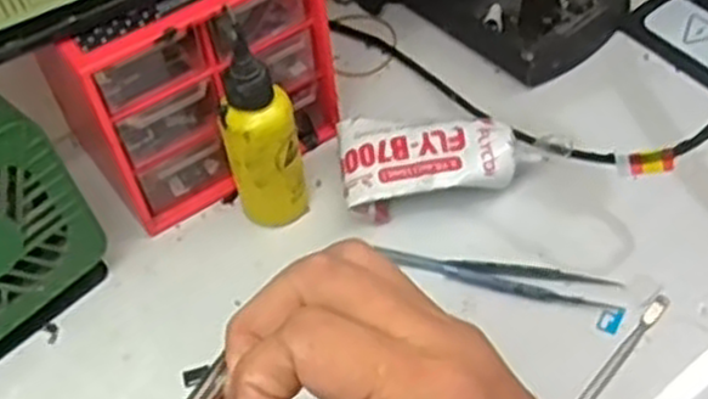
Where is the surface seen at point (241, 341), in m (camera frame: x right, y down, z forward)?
(-0.035, 0.044, 0.282)

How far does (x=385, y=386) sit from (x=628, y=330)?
0.695ft

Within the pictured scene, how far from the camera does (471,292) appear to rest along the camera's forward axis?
17.29 inches

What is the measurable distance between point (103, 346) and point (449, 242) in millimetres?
180

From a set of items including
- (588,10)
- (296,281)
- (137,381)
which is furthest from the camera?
(588,10)

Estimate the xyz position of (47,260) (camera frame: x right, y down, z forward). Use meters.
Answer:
(-0.142, 0.029, 0.430)

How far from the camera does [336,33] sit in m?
0.569

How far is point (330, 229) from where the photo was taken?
1.534ft

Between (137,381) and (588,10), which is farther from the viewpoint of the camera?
(588,10)

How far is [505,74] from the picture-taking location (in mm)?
538

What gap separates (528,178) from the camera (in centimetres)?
48.0

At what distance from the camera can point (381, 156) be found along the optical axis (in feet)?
1.534

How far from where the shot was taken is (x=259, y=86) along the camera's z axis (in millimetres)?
414

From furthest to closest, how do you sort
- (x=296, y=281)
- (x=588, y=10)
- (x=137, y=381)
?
(x=588, y=10) → (x=137, y=381) → (x=296, y=281)

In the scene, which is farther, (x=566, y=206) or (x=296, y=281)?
(x=566, y=206)

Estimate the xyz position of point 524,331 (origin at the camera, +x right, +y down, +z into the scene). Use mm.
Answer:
(84, 65, 432)

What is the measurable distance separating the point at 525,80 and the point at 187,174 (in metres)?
0.204

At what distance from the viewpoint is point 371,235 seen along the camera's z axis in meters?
0.466

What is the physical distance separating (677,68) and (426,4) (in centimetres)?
15.9

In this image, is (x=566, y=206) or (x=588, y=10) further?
(x=588, y=10)

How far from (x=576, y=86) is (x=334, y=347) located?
1.041ft

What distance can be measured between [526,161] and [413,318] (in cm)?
22.7

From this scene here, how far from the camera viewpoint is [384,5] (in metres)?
0.586
